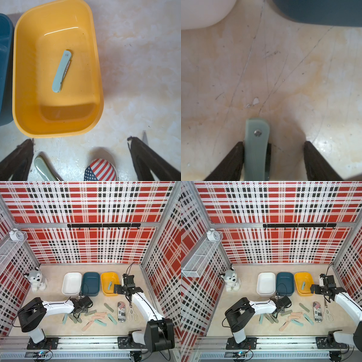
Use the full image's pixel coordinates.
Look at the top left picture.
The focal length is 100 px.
[request] How far must the fingertips go to be at the flag-printed pouch at [100, 170]?
Options: 395 millimeters | 124 millimeters | 706 millimeters | 221 millimeters
[reply] 124 millimeters
